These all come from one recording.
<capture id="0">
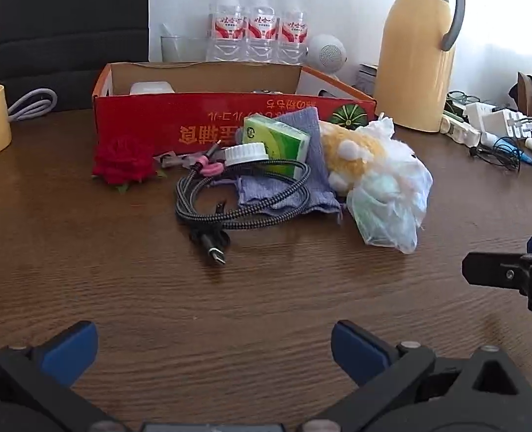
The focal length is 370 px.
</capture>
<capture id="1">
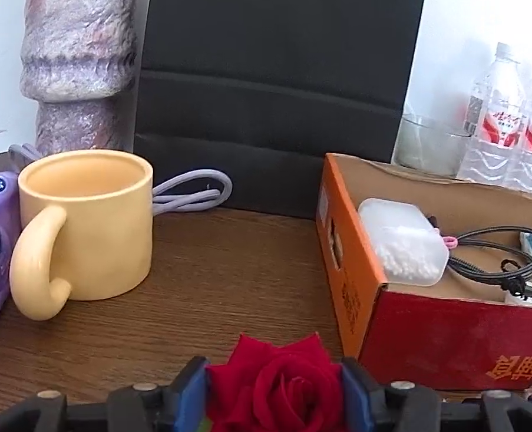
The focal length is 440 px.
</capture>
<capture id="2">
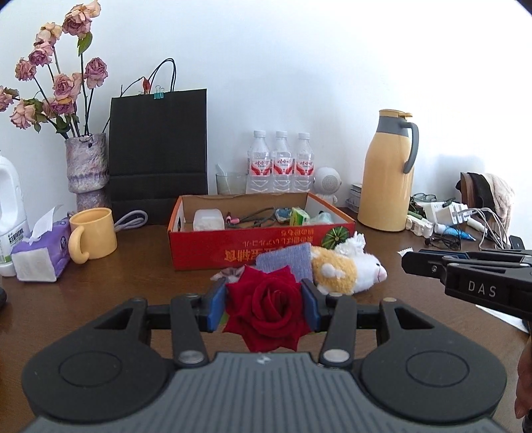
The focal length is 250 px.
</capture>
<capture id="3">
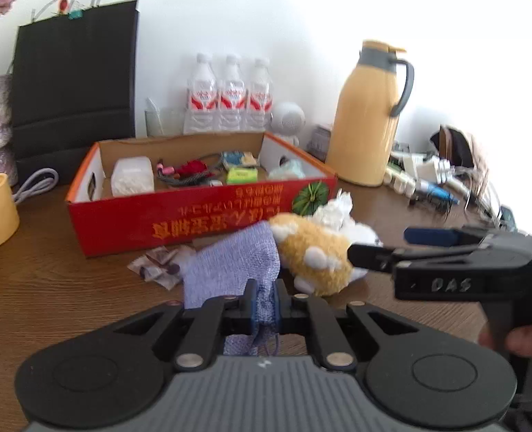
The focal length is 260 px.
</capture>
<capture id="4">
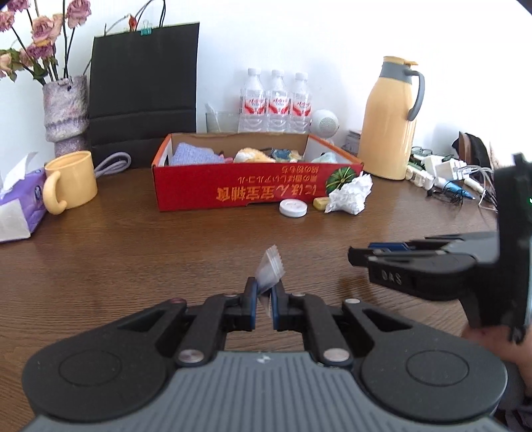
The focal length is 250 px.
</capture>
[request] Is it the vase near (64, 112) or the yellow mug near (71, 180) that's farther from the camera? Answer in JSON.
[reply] {"value": "vase"}
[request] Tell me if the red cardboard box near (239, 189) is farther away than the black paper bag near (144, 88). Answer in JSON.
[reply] {"value": false}
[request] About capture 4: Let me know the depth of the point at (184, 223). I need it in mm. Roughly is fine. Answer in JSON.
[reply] {"value_mm": 321}
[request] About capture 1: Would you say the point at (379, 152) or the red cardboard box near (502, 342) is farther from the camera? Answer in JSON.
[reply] {"value": "point at (379, 152)"}
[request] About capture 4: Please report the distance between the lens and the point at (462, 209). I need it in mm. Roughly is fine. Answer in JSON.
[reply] {"value_mm": 467}
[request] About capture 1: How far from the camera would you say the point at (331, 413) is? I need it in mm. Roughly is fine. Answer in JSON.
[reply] {"value_mm": 117}
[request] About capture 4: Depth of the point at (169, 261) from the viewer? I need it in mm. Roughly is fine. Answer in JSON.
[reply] {"value_mm": 255}
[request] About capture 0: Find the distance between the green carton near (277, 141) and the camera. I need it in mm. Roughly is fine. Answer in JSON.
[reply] {"value_mm": 342}
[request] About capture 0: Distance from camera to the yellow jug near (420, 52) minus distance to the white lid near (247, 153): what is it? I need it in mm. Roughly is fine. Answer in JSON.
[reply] {"value_mm": 220}
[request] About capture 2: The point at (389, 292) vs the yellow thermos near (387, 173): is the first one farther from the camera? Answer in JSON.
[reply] {"value": false}
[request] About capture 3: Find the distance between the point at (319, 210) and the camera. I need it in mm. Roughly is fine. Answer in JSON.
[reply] {"value_mm": 301}
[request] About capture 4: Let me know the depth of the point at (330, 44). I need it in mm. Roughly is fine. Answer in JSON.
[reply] {"value_mm": 557}
